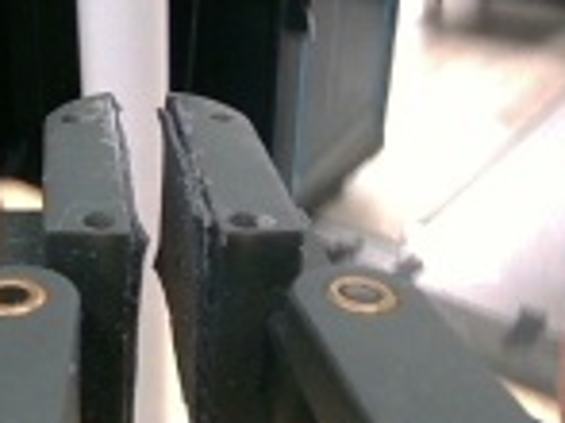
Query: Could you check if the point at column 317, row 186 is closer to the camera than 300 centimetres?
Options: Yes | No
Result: Yes
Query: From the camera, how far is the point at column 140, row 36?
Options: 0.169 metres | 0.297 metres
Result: 0.169 metres
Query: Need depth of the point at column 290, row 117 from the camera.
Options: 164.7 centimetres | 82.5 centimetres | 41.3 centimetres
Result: 164.7 centimetres
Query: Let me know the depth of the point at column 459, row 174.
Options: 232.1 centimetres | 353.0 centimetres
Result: 232.1 centimetres
